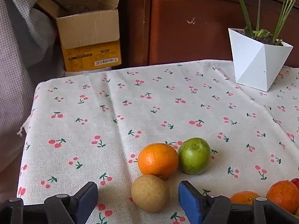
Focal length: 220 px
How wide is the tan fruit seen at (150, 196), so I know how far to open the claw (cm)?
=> 2.9 centimetres.
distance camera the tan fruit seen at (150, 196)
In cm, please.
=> 14.4 centimetres.
